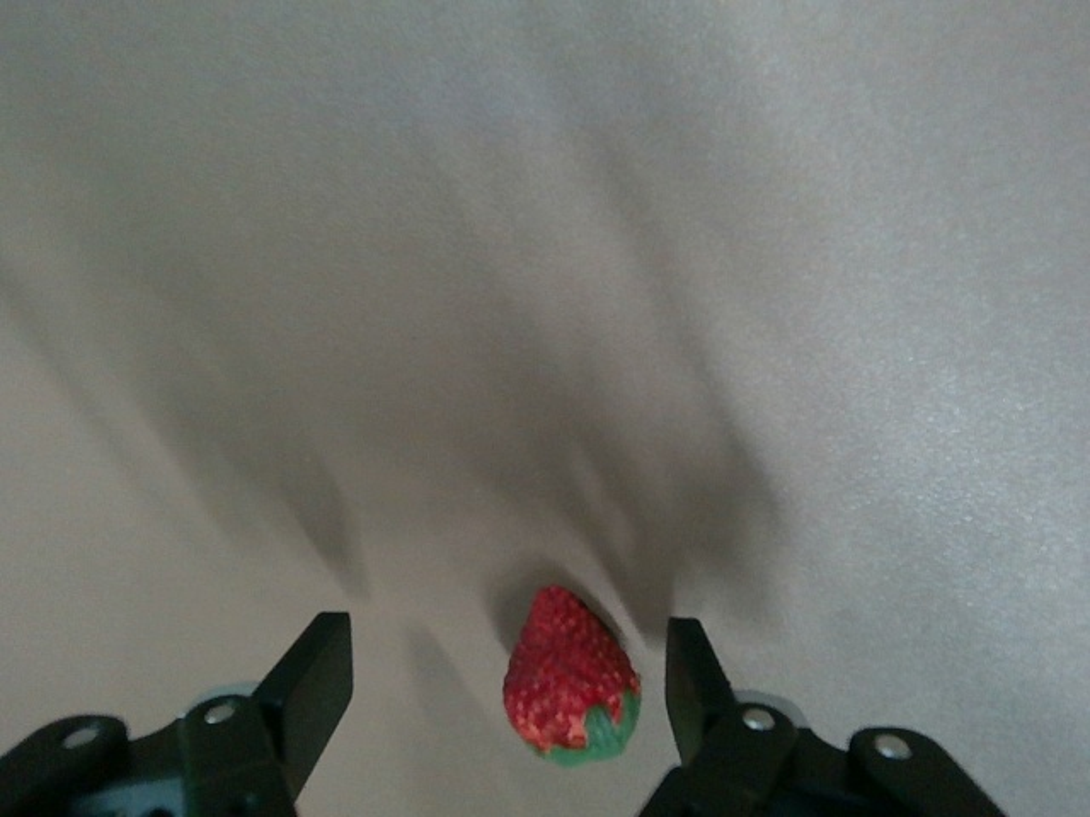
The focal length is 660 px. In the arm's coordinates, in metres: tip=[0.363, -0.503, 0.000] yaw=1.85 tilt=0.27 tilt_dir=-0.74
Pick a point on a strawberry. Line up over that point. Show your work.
Strawberry: at (573, 681)
Going straight down, the gripper lands at: (514, 655)
Offset right in the image ≈ 0.020 m
Offset up in the image ≈ 0.009 m (measured parallel to the ground, though from here the point appears below the landing spot)
Image right, in the arm's axes = (cos(yaw), sin(yaw)) = (cos(1.85), sin(1.85)) = (-0.276, 0.961)
Image up, in the arm's axes = (-sin(yaw), cos(yaw)) = (-0.961, -0.276)
Move = offset right · image right + offset up · image up = 0.020 · (-0.276, 0.961) + 0.009 · (-0.961, -0.276) = (-0.014, 0.017) m
Target = tip + move = (0.363, -0.503) + (-0.014, 0.017) = (0.349, -0.486) m
Distance to move = √((-0.014)² + 0.017²) = 0.022 m
Lined up before moving (within 0.02 m)? 0.022 ≥ 0.02, so no
